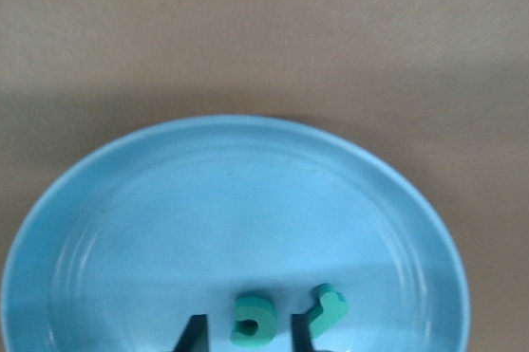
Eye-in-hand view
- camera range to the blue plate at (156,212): 6.3 in
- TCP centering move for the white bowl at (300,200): not in frame
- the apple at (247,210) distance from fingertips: no apple visible
